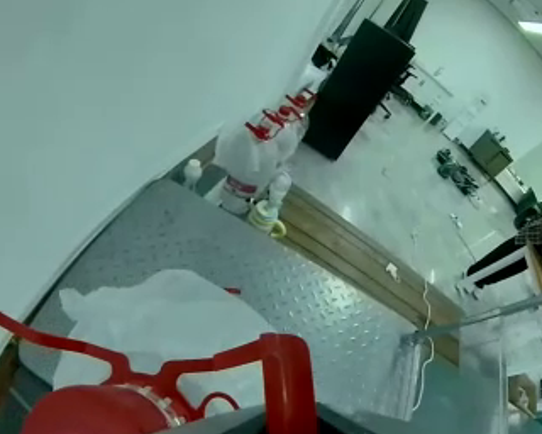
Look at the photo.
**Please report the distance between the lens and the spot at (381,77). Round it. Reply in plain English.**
Looking through the camera, the spot at (381,77) is about 164 centimetres away.

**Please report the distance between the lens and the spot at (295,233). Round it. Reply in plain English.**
Looking through the camera, the spot at (295,233) is about 132 centimetres away.

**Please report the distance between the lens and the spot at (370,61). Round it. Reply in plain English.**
Looking through the camera, the spot at (370,61) is about 162 centimetres away.

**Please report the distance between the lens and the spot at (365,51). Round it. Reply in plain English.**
Looking through the camera, the spot at (365,51) is about 160 centimetres away.

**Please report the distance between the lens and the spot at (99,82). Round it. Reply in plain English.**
Looking through the camera, the spot at (99,82) is about 46 centimetres away.

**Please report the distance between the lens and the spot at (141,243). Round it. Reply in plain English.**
Looking through the camera, the spot at (141,243) is about 66 centimetres away.

